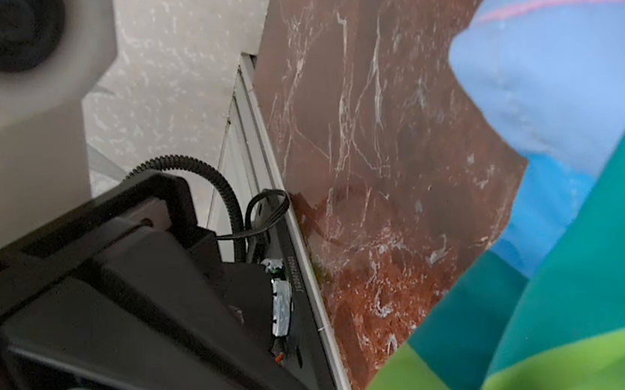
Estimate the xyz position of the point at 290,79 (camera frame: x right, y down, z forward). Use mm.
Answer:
(-13, -81, 416)

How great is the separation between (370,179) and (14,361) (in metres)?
0.184

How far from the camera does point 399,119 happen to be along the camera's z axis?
245mm

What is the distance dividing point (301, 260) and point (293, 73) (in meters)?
0.142

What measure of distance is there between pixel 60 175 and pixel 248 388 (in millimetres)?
73

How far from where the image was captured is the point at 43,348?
113 millimetres

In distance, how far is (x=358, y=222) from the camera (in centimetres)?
27.5

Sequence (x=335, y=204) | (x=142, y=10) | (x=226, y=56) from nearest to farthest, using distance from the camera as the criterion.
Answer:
(x=335, y=204)
(x=142, y=10)
(x=226, y=56)

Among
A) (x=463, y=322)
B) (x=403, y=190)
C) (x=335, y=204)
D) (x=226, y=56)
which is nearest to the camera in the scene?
(x=463, y=322)

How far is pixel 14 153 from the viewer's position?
12.7 centimetres

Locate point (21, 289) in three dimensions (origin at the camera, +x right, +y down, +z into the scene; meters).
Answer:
(-0.065, 0.021, 0.125)

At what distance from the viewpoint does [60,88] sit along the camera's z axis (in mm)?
109

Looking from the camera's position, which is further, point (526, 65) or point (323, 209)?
point (323, 209)

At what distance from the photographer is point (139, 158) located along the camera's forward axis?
2.099 ft

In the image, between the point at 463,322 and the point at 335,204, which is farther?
the point at 335,204

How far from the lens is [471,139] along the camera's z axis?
190 mm

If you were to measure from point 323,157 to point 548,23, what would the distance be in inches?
10.11

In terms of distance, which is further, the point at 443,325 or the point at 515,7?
the point at 443,325

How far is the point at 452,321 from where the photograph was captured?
0.118 m

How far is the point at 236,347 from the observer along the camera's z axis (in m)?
0.120

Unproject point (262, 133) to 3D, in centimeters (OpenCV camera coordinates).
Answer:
(-4.2, -4.9, 48.5)

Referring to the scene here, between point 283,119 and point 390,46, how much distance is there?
0.178 metres

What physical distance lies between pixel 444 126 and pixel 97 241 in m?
0.134
